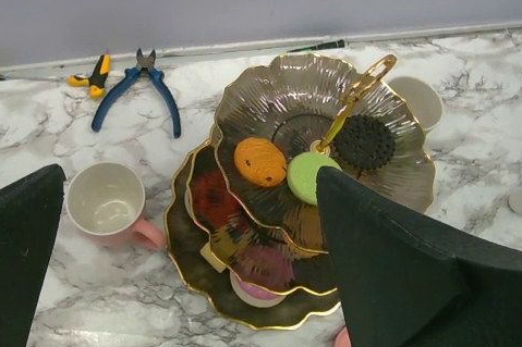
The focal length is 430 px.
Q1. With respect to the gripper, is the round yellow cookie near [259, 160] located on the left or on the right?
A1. Should be right.

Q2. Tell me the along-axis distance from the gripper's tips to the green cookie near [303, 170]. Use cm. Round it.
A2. I'd say 10 centimetres.

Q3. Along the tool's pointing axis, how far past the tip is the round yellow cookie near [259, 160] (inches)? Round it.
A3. 4 inches or so.

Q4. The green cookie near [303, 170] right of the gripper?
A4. yes

